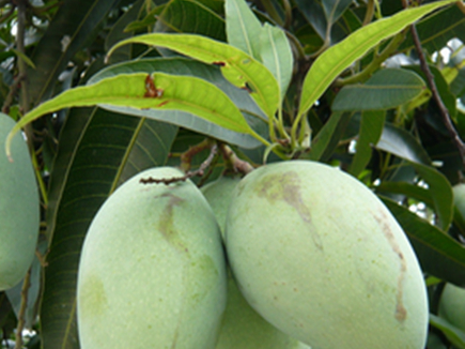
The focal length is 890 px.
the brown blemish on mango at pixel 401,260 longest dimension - 5.0 cm
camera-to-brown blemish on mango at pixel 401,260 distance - 40.2 cm
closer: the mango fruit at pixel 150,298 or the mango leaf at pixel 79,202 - the mango fruit
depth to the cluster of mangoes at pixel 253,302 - 41.8 cm
